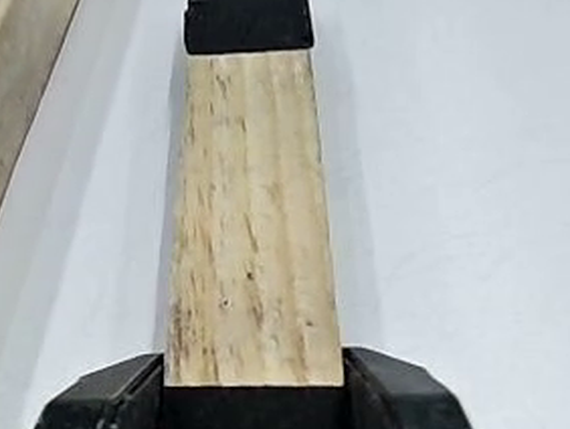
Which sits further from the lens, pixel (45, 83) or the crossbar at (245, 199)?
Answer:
pixel (45, 83)
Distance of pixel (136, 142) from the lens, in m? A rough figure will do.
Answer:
0.15 metres
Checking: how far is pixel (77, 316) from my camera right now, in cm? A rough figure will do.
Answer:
12 centimetres
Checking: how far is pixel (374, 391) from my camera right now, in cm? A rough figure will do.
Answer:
8 centimetres
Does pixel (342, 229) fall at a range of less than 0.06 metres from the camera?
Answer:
no
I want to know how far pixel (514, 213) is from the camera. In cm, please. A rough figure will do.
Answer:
13 centimetres
